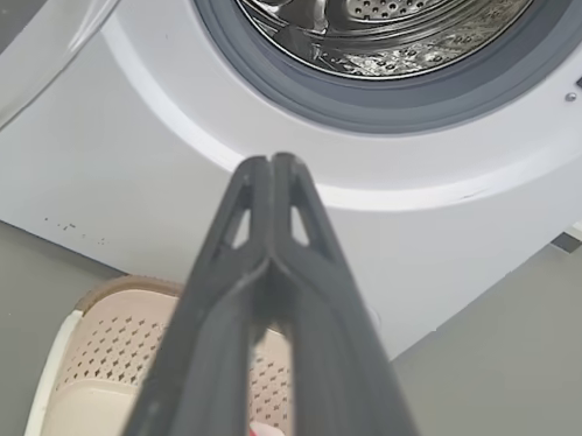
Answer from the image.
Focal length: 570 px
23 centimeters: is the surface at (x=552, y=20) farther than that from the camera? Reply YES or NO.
YES

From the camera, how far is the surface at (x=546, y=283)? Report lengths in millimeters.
It's about 1245 millimeters away.

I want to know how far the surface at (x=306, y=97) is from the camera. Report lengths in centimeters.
The camera is 52.1 centimeters from the surface at (x=306, y=97).

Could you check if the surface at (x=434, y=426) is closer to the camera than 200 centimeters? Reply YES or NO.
YES

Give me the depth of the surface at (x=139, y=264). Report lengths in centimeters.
It's about 66.2 centimeters away.

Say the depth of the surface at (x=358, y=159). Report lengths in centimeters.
Roughly 56.1 centimeters from the viewpoint.

